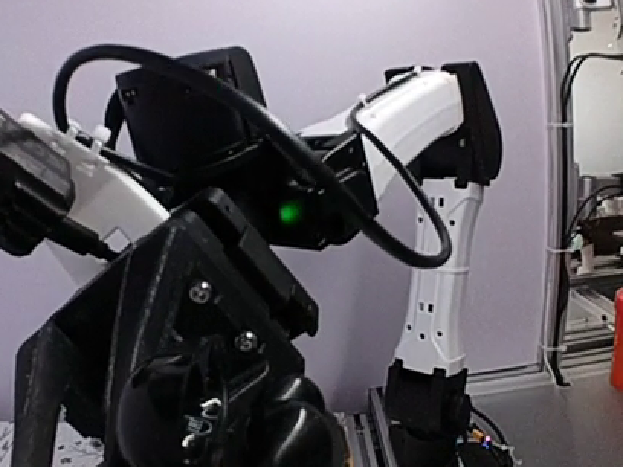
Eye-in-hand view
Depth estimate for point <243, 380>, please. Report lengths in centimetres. 15.3
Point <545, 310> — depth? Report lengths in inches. 29.3
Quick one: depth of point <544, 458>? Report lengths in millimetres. 546
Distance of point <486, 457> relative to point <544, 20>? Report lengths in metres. 0.587
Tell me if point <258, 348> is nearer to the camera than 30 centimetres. yes
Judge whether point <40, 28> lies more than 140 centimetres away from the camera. no
